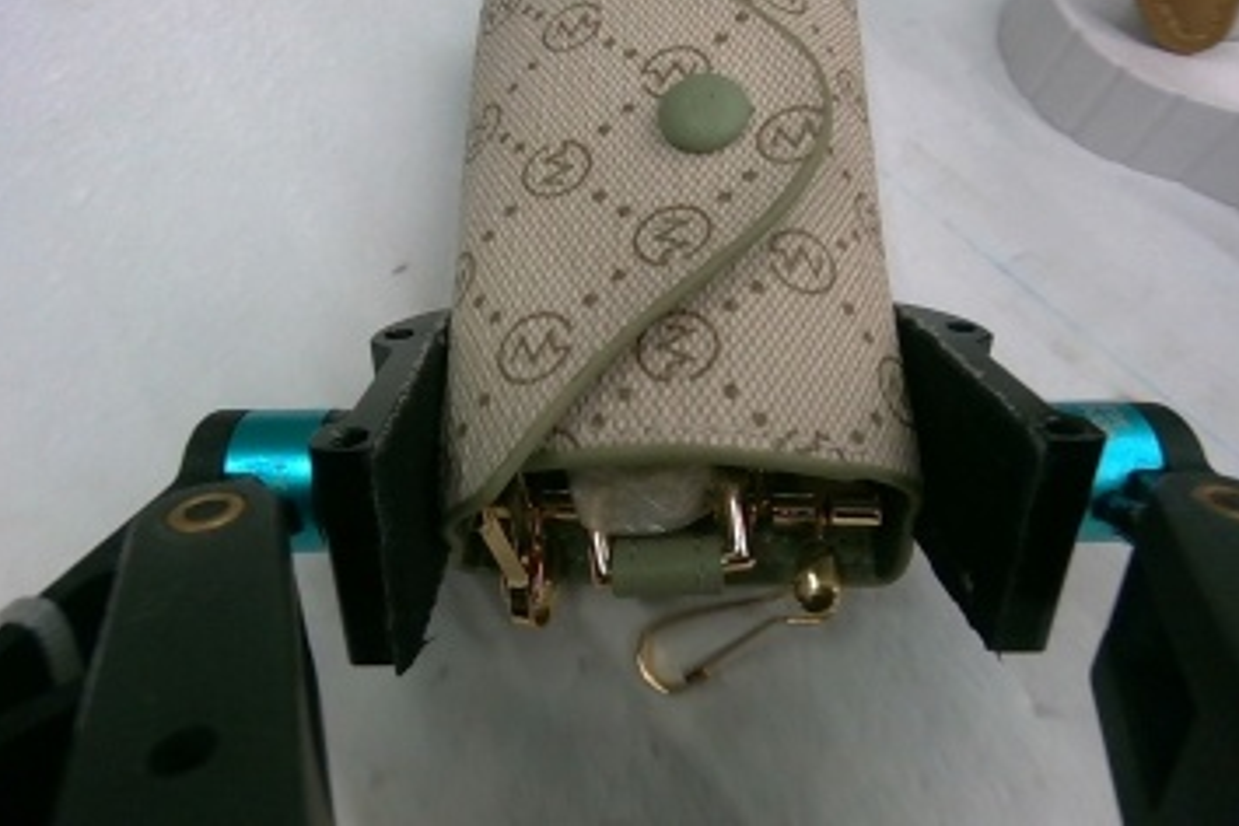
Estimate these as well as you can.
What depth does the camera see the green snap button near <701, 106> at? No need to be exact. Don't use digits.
Nine centimetres.
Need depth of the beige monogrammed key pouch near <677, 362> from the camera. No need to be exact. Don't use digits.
Eight centimetres.
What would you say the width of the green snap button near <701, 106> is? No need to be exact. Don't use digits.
One centimetre.
